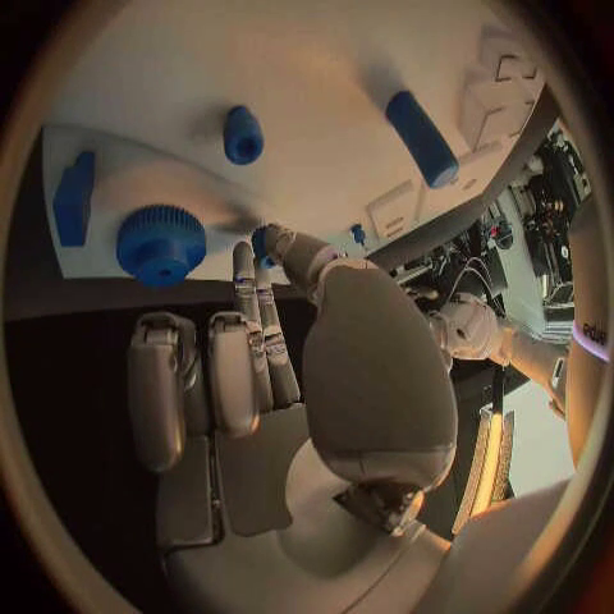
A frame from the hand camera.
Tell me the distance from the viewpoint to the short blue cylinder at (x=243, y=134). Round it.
About 4 centimetres.

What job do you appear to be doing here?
Picking up or placing small blue parts

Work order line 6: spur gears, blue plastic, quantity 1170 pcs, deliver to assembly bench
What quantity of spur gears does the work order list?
1170 pcs

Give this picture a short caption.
Robot hand handling blue parts

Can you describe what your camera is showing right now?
My grey robotic hand is holding a small blue part at a white surface with several other blue parts on it, and another robotic hand and some equipment are off to the right.

